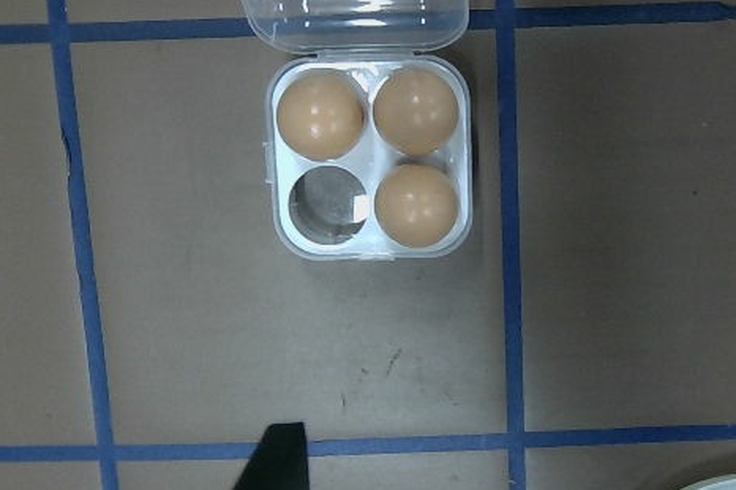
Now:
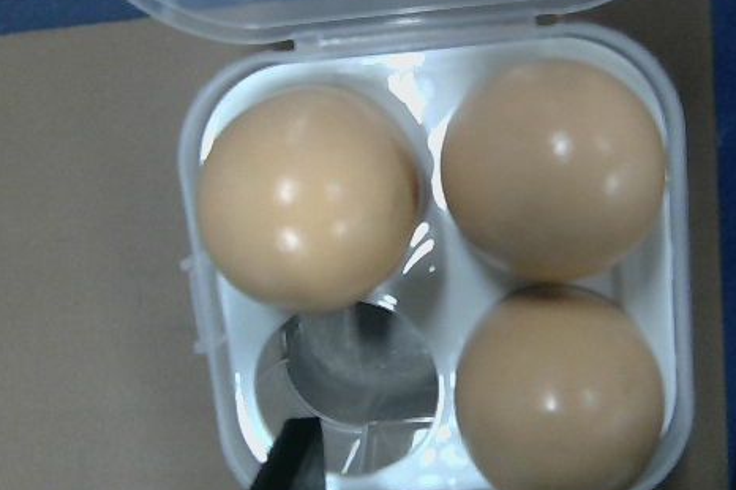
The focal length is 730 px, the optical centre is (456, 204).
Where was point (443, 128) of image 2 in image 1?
[374, 93]
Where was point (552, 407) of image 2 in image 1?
[410, 201]
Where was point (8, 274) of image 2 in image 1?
[161, 155]
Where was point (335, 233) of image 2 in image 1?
[332, 128]
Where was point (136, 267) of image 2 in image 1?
[225, 155]
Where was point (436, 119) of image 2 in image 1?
[372, 89]
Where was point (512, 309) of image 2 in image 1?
[398, 168]
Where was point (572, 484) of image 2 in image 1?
[416, 232]
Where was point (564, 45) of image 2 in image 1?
[424, 63]
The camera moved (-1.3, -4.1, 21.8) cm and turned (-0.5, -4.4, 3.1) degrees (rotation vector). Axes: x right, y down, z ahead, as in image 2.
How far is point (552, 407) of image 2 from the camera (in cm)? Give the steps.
Match in image 1: (410, 201)
Lens distortion: small
With the camera's turn undone = (410, 201) rotated by (0.5, 4.4, -3.1) degrees = (466, 196)
Shift in y = 196 - 407 = -211 px
Pixels from centre = 196 - 204 = -8 px
Depth = (focal length * move down - pixels from centre * move ahead) / shift = (730 * (-4.1) - (-8) * 21.8) / (-211) = (-2993 - (-174.4)) / (-211) = -2818.6 / (-211) = 13.4 cm
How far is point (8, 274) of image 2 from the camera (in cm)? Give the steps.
Match in image 1: (161, 155)
Lens distortion: small
With the camera's turn undone = (161, 155) rotated by (0.5, 4.4, -3.1) degrees = (222, 164)
Shift in x = 222 - 8 = 214 px
Pixels from centre = 222 - 456 = -234 px
Depth = (focal length * move right - pixels from centre * move ahead) / shift = (730 * (-1.3) - (-234) * 21.8) / 214 = (-949 - (-5101.2)) / 214 = 4152.2 / 214 = 19.4 cm
